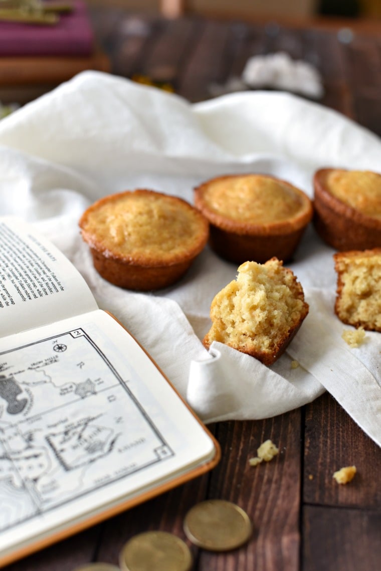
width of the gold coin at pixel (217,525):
0.024 meters.
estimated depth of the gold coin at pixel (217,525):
0.329 meters.
